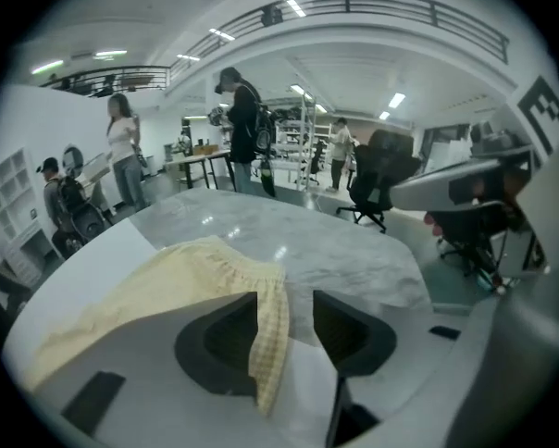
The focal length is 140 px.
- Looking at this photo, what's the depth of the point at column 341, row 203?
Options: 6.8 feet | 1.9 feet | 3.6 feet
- 6.8 feet
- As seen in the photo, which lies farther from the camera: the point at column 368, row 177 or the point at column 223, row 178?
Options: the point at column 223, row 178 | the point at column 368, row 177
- the point at column 223, row 178
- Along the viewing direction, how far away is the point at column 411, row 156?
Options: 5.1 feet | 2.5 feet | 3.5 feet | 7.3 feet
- 2.5 feet
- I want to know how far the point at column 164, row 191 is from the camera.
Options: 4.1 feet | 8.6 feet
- 8.6 feet
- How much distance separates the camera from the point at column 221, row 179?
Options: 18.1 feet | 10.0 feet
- 10.0 feet
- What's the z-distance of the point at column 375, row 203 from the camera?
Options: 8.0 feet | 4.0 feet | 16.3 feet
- 4.0 feet
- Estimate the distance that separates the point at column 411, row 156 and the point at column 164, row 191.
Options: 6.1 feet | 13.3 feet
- 13.3 feet
